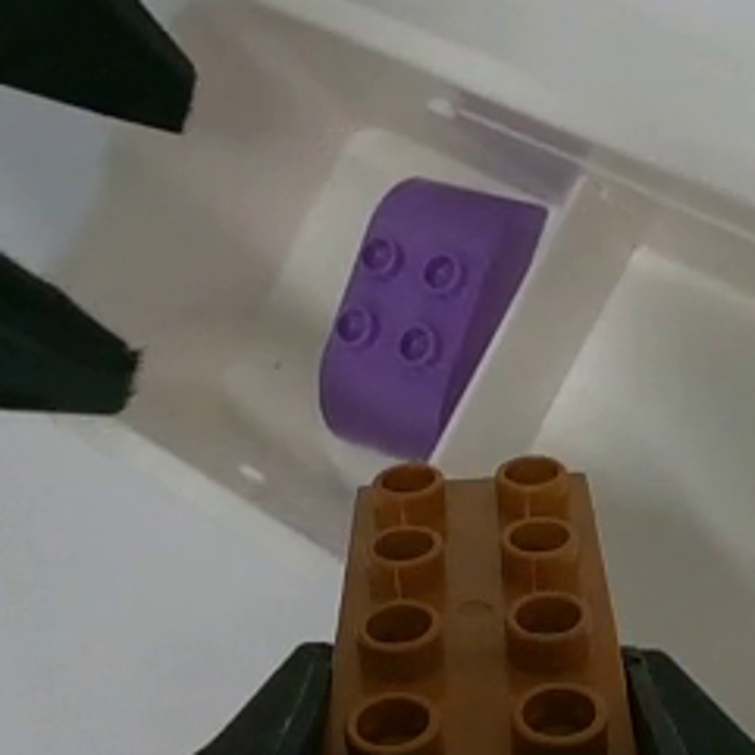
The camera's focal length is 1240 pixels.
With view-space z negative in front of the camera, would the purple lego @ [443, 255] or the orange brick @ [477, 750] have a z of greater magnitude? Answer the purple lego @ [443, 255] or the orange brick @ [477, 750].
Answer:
The purple lego
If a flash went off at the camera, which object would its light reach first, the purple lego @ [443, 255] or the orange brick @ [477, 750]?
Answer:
The orange brick
